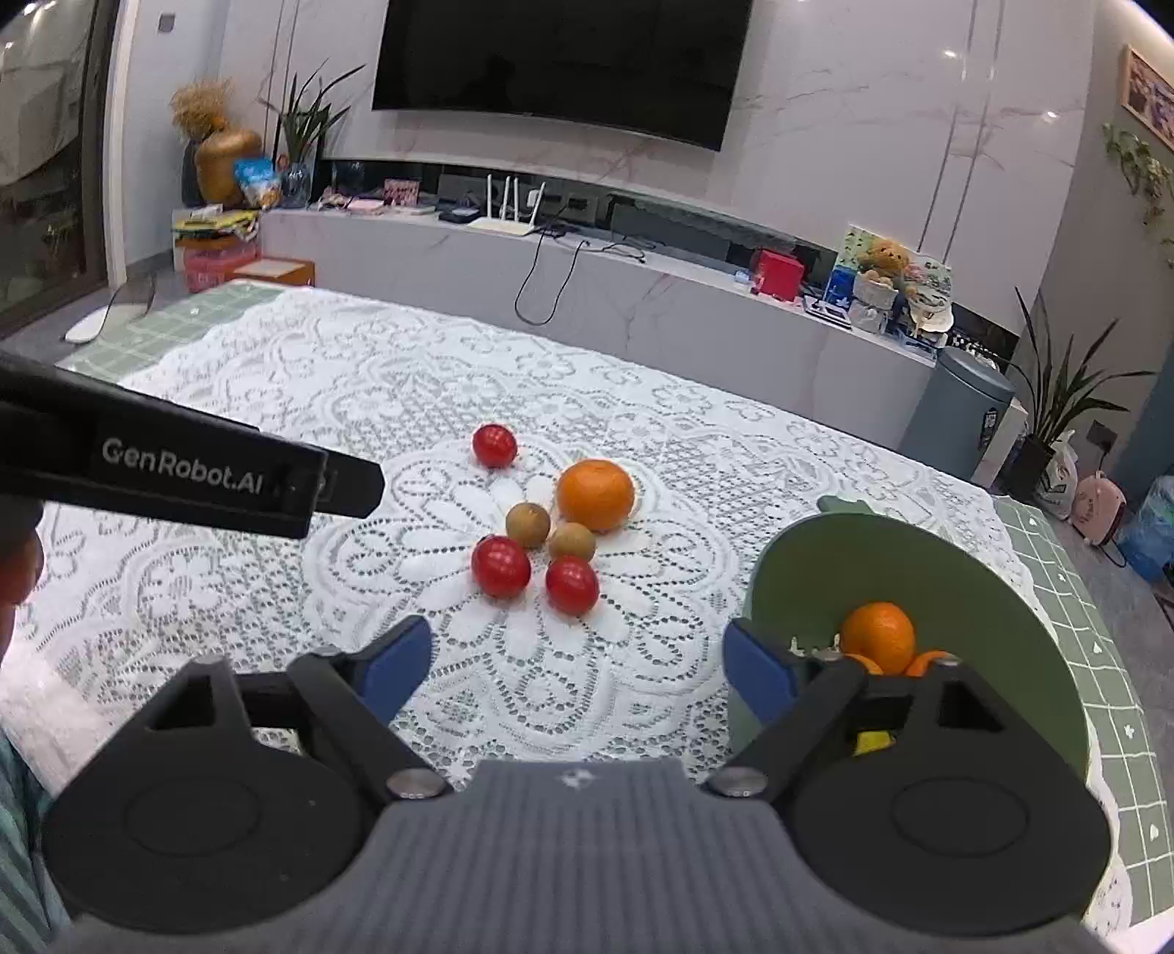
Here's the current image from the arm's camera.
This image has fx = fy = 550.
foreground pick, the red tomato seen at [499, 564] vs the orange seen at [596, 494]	red tomato
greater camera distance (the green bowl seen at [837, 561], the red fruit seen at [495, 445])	red fruit
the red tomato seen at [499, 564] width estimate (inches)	1.2
